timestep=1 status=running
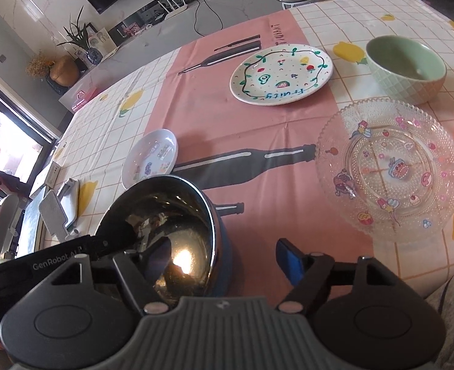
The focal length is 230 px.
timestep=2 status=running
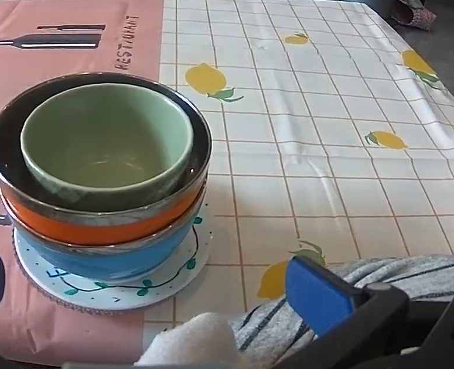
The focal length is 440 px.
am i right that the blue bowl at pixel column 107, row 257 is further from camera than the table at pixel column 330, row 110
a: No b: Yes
a
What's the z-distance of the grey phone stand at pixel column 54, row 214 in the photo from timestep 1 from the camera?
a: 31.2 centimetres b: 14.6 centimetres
a
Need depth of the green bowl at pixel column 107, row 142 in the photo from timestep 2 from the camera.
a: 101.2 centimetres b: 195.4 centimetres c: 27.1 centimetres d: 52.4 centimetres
c
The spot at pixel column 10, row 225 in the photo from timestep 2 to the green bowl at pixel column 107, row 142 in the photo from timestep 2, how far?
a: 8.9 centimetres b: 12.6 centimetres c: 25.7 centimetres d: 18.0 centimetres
b
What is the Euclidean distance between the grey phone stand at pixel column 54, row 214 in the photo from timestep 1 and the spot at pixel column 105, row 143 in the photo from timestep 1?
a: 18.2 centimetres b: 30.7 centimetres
a
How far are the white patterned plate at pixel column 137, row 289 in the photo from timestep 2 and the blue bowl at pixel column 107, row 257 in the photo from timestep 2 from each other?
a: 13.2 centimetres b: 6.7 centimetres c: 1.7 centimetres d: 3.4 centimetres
b
